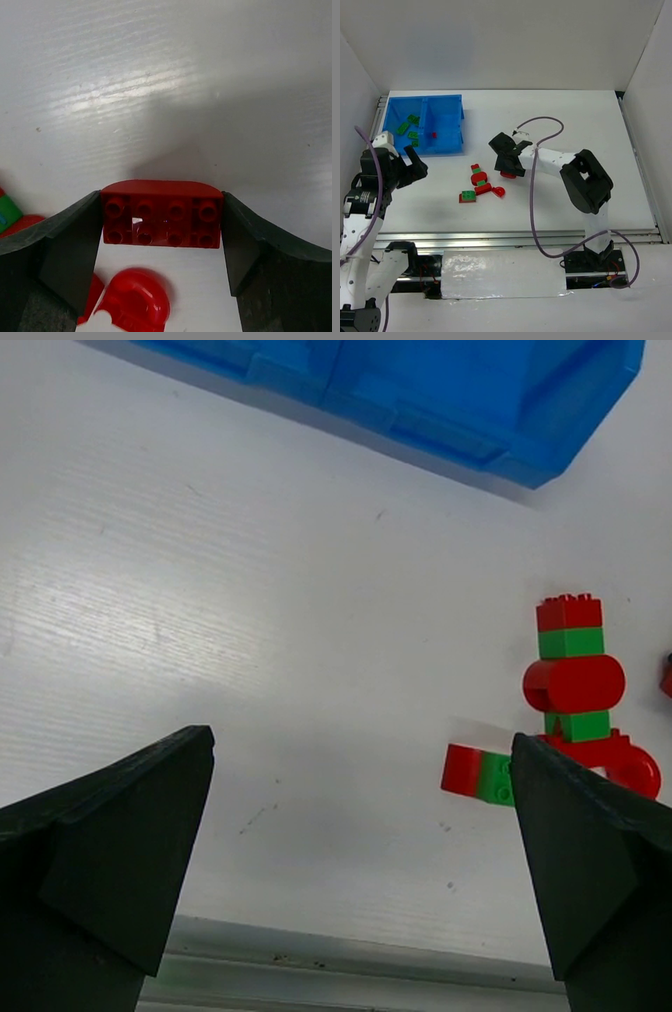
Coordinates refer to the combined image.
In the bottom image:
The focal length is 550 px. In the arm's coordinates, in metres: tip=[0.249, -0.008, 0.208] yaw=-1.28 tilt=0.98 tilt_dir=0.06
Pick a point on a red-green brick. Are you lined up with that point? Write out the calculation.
Red-green brick: at (479, 772)
Going straight down, the gripper lands at: (268, 724)
Error right in the picture ≈ 0.132 m
Error up in the picture ≈ -0.030 m
Picture right, in the arm's axes = (cos(yaw), sin(yaw)) = (cos(-1.28), sin(-1.28)) = (0.287, -0.958)
Picture up, in the arm's axes = (-sin(yaw), cos(yaw)) = (0.958, 0.287)
Move = error right × picture right + error up × picture up = 0.132 × (0.287, -0.958) + (-0.030) × (0.958, 0.287) = (0.009, -0.135) m
Goal = tip + move = (0.249, -0.008) + (0.009, -0.135) = (0.258, -0.143) m
Distance to move = √(0.009² + (-0.135)²) = 0.135 m
Lined up (within 0.02 m)? 0.135 ≥ 0.02, so no
